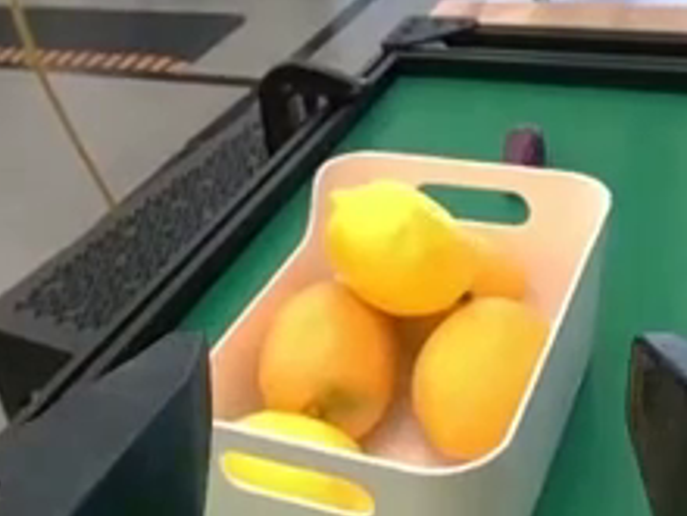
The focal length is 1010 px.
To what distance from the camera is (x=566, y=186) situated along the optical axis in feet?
1.468

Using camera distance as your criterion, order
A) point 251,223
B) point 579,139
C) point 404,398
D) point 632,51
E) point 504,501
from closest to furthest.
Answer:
point 504,501 < point 404,398 < point 251,223 < point 579,139 < point 632,51

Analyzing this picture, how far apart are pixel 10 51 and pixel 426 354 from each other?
3.227 meters

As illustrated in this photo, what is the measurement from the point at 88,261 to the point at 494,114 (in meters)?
0.618

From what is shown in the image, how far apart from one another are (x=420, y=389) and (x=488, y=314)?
0.132 feet

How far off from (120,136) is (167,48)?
0.595 meters

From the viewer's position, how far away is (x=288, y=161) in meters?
0.637

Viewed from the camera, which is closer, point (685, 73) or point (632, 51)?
point (685, 73)

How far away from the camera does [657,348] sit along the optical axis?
104 millimetres

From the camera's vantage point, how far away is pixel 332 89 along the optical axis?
70.1 centimetres

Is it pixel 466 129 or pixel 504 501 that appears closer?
pixel 504 501

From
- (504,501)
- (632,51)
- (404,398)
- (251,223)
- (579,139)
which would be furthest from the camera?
(632,51)

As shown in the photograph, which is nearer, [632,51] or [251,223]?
[251,223]

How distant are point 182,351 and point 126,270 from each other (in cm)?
105.7

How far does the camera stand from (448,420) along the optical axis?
0.384 meters

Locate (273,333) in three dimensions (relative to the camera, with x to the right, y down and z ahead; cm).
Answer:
(-2.9, 3.1, 42.1)

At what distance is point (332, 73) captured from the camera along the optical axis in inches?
27.49

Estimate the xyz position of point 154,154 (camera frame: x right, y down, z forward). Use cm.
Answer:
(-48.0, -26.3, 256.1)

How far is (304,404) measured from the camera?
0.403 meters

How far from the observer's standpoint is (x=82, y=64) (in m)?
3.150

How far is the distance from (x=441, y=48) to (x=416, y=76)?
3.0 centimetres

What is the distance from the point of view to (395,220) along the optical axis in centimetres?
40.8

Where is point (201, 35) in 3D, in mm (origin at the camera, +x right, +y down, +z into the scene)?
(-458, -716, 3238)
